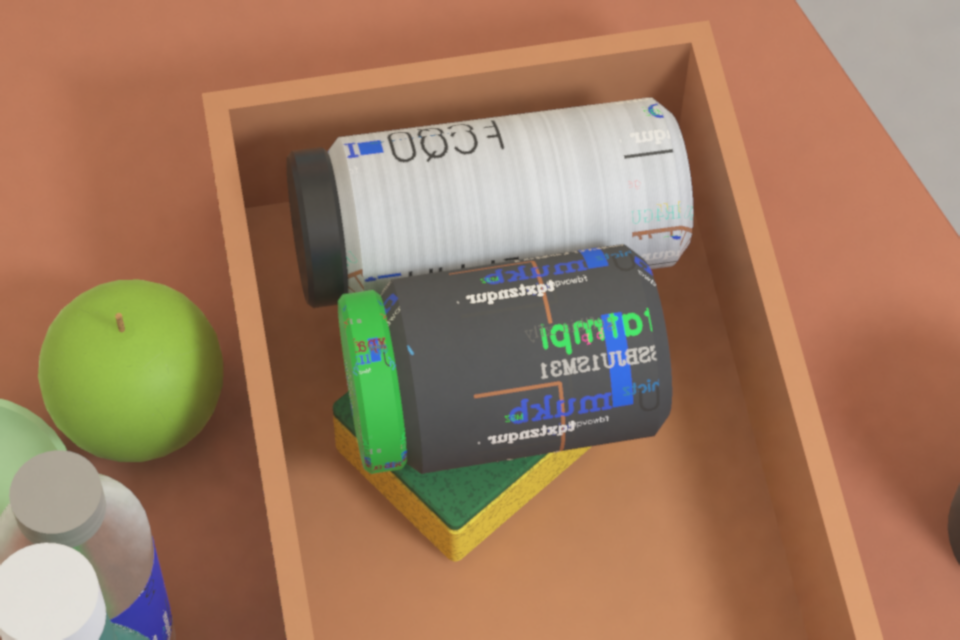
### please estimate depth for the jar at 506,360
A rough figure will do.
862 millimeters

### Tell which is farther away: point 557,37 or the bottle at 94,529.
point 557,37

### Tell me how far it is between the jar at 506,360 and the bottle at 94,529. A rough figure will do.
154 millimeters

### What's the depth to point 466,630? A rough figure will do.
921 millimeters

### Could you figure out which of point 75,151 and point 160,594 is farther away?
point 75,151

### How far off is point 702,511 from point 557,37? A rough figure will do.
230 millimeters

